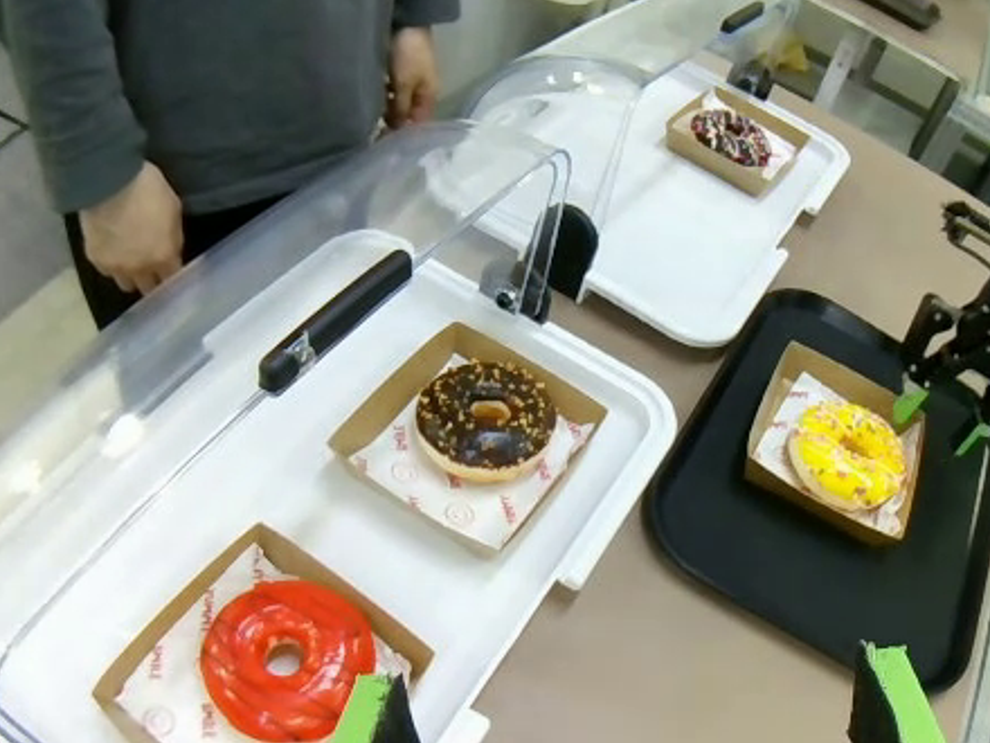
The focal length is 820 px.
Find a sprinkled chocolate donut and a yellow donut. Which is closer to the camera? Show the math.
Sprinkled chocolate donut: at (484, 413), depth ≈ 53.2 cm
Yellow donut: at (844, 451), depth ≈ 58.9 cm
Compare the depths: 53.2 < 58.9
Closer: sprinkled chocolate donut
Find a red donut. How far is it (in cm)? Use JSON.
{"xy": [304, 620], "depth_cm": 40.9}
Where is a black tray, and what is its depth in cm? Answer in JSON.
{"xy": [835, 591], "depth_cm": 55.4}
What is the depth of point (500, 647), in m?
0.453
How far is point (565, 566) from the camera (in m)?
0.491
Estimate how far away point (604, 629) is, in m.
0.492
